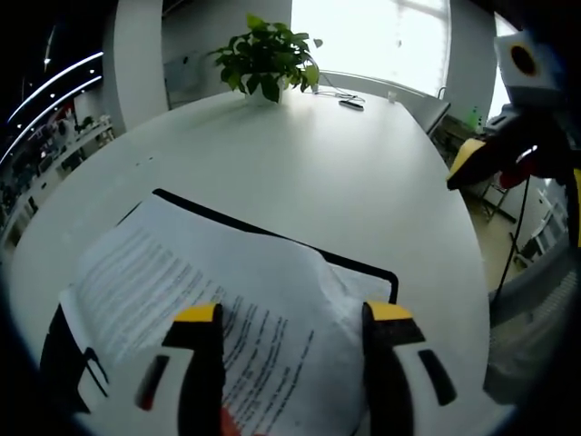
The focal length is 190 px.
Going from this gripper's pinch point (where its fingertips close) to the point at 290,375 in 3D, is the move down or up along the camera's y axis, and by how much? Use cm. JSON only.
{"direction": "down", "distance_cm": 3.5}

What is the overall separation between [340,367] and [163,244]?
18.0 cm

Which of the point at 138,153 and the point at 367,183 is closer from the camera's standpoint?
the point at 367,183

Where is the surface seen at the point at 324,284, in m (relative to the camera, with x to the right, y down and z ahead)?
(0.022, 0.047, 0.128)

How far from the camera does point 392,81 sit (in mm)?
1473

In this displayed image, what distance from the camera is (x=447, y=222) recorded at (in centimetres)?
20.1

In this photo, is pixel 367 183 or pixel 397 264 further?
pixel 367 183

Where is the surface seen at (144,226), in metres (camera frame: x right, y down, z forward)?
(-0.168, 0.010, 0.170)

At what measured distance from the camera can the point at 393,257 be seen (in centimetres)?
16.3

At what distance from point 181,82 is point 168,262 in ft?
11.162

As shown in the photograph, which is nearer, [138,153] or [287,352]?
[287,352]

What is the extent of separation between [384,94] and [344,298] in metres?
2.215

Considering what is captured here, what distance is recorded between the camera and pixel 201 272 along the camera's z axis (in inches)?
5.40

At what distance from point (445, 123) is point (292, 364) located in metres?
2.322

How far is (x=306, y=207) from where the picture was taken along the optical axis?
0.208 m

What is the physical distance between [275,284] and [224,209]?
0.364ft

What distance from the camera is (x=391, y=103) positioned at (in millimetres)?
1041

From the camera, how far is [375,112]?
0.653m

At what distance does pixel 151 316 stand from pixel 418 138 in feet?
2.242

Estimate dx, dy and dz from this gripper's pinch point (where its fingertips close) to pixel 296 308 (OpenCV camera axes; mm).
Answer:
(-1, 2, 2)

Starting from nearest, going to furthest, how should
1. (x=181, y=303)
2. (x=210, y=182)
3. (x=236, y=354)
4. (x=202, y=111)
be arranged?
(x=236, y=354) → (x=181, y=303) → (x=210, y=182) → (x=202, y=111)

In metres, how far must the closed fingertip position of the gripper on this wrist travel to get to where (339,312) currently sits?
0.027

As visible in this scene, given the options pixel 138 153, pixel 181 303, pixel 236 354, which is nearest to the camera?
pixel 236 354

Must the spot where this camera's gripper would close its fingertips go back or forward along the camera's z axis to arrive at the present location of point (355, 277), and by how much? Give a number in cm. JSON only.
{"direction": "forward", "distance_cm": 2.3}

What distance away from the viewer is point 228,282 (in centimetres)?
13.2

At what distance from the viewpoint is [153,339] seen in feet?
0.295

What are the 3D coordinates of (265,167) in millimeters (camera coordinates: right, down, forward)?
(-39, -73, 267)
